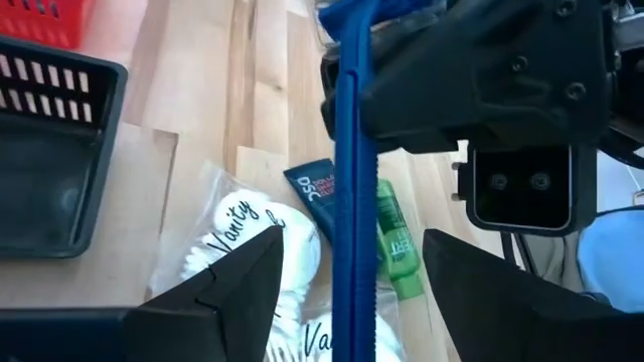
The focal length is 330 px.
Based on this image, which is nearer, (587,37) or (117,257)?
(587,37)

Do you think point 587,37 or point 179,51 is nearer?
point 587,37

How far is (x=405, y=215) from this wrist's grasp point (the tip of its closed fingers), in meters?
0.209

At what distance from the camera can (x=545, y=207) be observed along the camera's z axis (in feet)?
0.478

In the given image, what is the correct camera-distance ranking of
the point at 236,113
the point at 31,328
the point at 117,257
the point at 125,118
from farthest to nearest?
the point at 236,113 → the point at 125,118 → the point at 117,257 → the point at 31,328

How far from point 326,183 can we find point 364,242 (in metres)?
0.186

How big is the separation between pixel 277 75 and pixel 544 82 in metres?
0.255

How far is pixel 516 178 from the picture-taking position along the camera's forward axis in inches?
6.09

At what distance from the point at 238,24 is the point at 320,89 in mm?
102

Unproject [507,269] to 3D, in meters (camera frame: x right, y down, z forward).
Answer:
(0.042, 0.020, 0.074)

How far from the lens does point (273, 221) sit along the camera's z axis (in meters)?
0.218

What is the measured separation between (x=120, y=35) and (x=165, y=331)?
289mm

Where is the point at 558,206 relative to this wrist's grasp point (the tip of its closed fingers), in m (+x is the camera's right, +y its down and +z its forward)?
(0.093, -0.009, 0.032)

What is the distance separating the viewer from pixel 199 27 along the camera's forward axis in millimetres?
296

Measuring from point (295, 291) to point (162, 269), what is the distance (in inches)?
3.23

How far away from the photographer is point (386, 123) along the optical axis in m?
0.083

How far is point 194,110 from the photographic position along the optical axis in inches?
10.08

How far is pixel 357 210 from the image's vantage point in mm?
81

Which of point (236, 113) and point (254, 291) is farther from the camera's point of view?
point (236, 113)

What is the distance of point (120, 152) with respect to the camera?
21.6 centimetres

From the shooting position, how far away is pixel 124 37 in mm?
256

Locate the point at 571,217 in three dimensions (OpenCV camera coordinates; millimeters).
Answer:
(106, 14, 139)

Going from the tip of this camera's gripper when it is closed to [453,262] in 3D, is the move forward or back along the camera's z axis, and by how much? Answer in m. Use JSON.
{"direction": "back", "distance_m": 0.024}

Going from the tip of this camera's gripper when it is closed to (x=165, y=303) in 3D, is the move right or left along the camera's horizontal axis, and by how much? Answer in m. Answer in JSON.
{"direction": "left", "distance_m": 0.039}

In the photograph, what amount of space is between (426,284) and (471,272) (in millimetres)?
223

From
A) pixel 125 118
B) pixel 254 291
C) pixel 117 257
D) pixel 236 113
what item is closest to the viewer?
pixel 254 291

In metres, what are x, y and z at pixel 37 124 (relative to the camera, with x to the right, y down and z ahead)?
(-0.175, -0.037, 0.197)
